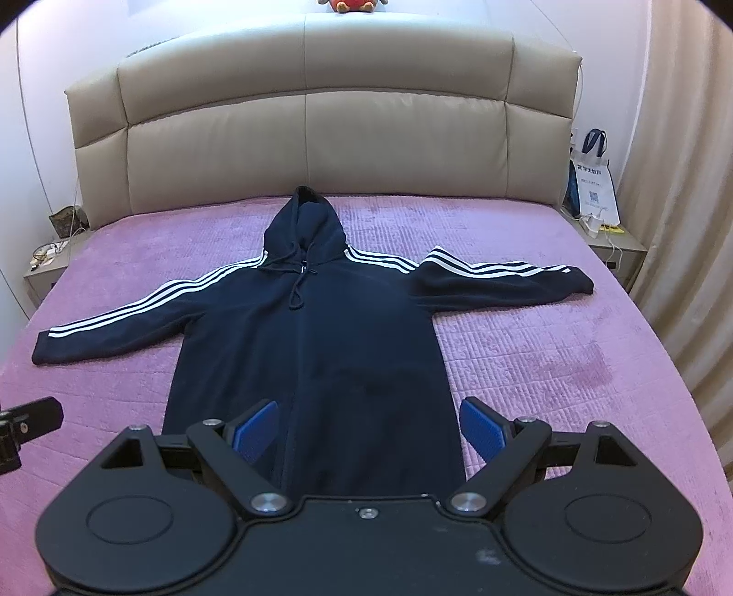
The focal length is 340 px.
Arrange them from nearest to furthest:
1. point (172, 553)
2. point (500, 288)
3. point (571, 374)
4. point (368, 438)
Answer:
1. point (172, 553)
2. point (368, 438)
3. point (571, 374)
4. point (500, 288)

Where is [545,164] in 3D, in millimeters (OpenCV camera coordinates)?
(629, -572, 1020)

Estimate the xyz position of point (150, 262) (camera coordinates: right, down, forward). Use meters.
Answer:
(-0.616, -0.170, 0.796)

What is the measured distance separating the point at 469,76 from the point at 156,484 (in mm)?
1203

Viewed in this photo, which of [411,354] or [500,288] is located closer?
[411,354]

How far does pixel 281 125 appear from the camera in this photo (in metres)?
0.886

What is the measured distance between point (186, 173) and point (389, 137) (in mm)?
665

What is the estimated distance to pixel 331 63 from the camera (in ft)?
2.625

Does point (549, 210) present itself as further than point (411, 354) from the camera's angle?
Yes

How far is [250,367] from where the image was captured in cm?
57.1

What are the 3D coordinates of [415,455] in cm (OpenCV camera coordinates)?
(6.5, 19.4, 47.3)

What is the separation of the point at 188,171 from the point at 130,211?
295 mm

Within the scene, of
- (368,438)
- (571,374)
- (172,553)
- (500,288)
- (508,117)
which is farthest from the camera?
(508,117)

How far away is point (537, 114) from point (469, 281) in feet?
2.474

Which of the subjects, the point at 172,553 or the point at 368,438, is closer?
the point at 172,553

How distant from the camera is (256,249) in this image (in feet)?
2.719

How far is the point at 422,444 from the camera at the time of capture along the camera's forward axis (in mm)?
484

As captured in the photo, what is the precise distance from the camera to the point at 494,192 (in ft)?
3.537

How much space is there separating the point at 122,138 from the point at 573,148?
1858 millimetres

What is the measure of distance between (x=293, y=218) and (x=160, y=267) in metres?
0.389

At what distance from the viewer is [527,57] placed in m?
0.787

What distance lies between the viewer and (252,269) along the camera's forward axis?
0.747m

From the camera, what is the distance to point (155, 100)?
777mm
